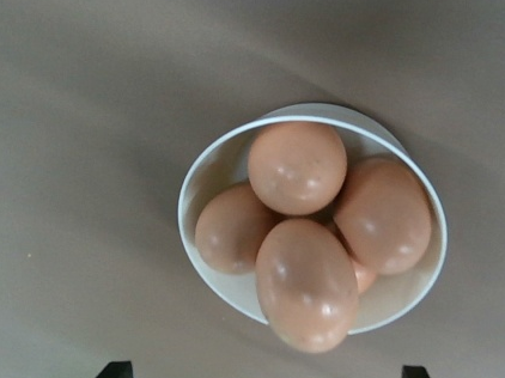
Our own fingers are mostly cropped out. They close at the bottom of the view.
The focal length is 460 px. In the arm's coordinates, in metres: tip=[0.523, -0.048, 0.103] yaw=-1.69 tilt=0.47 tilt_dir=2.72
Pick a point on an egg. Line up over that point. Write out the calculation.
Egg: at (305, 275)
Where the gripper would land: (286, 310)
Offset right in the image ≈ 0.008 m
Offset up in the image ≈ 0.013 m
Image right, in the arm's axes = (cos(yaw), sin(yaw)) = (cos(-1.69), sin(-1.69)) = (-0.119, -0.993)
Image up, in the arm's axes = (-sin(yaw), cos(yaw)) = (0.993, -0.119)
Move = offset right × image right + offset up × image up = 0.008 × (-0.119, -0.993) + 0.013 × (0.993, -0.119) = (0.012, -0.009) m
Target = tip + move = (0.523, -0.048) + (0.012, -0.009) = (0.535, -0.057) m
Length of the move = √(0.012² + (-0.009)²) = 0.015 m
Lined up before the move (within 0.02 m)? 0.015 < 0.02, so yes
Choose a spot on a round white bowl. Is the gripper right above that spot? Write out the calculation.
Round white bowl: at (218, 169)
Where the gripper would land: (286, 310)
Offset right in the image ≈ -0.037 m
Offset up in the image ≈ 0.040 m
Image right, in the arm's axes = (cos(yaw), sin(yaw)) = (cos(-1.69), sin(-1.69)) = (-0.119, -0.993)
Image up, in the arm's axes = (-sin(yaw), cos(yaw)) = (0.993, -0.119)
Move = offset right × image right + offset up × image up = -0.037 × (-0.119, -0.993) + 0.040 × (0.993, -0.119) = (0.044, 0.032) m
Target = tip + move = (0.523, -0.048) + (0.044, 0.032) = (0.567, -0.016) m
Length of the move = √(0.044² + 0.032²) = 0.054 m
Lined up (within 0.02 m)? 0.054 ≥ 0.02, so no
